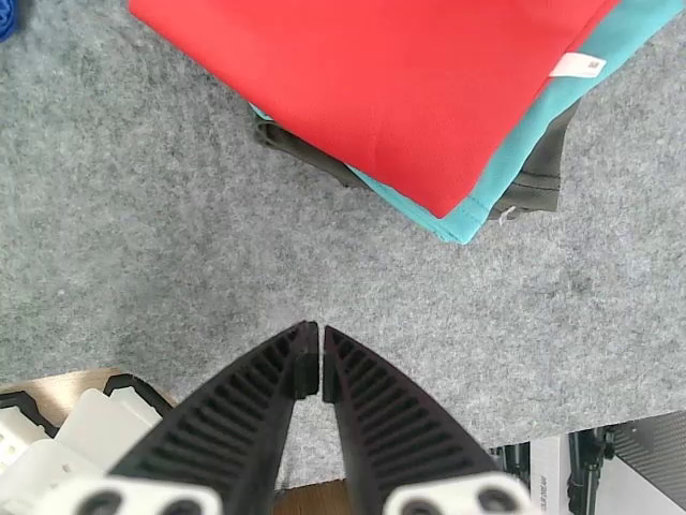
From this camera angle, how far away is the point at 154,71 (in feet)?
0.718

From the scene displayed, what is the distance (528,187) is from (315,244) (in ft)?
0.363

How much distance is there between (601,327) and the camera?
299 mm

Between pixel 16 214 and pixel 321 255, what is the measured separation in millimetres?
143

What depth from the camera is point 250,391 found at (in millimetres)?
102

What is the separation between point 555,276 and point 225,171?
0.639 feet

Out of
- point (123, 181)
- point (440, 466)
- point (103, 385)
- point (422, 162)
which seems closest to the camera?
point (440, 466)

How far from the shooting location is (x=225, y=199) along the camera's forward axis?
0.782 ft

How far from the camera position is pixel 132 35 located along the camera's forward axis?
8.42 inches

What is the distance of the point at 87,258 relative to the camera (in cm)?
23.3

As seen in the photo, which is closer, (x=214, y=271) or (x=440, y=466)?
(x=440, y=466)

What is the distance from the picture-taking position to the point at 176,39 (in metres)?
0.179

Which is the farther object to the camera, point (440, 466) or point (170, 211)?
point (170, 211)

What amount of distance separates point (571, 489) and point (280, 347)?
1.135 m

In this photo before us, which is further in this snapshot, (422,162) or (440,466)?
(422,162)

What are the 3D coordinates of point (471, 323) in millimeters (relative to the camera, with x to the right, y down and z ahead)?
(68, 38, 282)

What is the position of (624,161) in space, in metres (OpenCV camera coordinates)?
(0.153, -0.055, 0.274)

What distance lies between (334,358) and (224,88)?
16.0 centimetres

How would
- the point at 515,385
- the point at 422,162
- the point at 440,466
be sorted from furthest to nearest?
the point at 515,385 > the point at 422,162 > the point at 440,466

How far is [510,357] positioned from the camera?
29.3 cm

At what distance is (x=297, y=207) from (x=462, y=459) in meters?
0.179

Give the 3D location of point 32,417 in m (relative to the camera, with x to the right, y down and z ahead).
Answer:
(-0.163, 0.081, 0.246)

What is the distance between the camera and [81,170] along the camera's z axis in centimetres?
22.3
